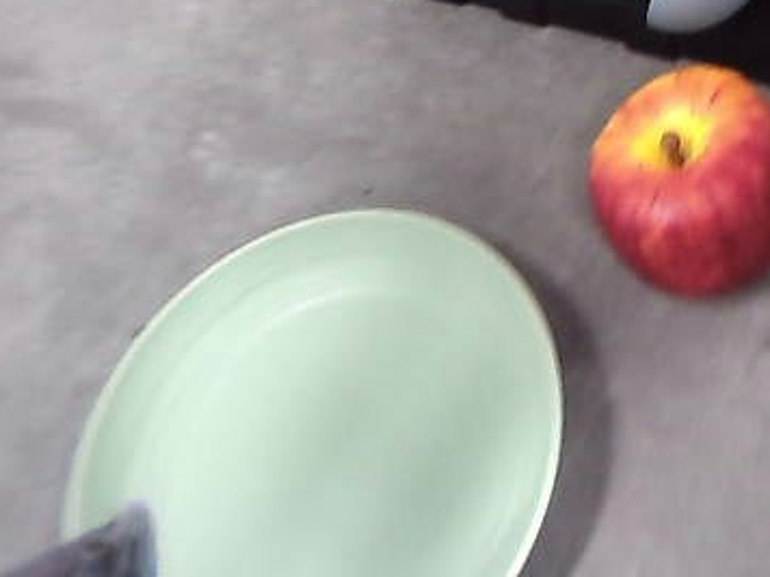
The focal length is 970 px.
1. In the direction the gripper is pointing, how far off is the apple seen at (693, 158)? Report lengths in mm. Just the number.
197
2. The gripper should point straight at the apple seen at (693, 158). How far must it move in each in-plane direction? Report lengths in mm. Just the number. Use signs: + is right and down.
(+63, -16)
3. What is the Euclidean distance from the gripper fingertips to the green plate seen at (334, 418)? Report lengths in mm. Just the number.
264
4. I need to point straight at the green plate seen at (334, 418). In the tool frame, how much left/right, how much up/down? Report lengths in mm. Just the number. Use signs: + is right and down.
(-65, +94)
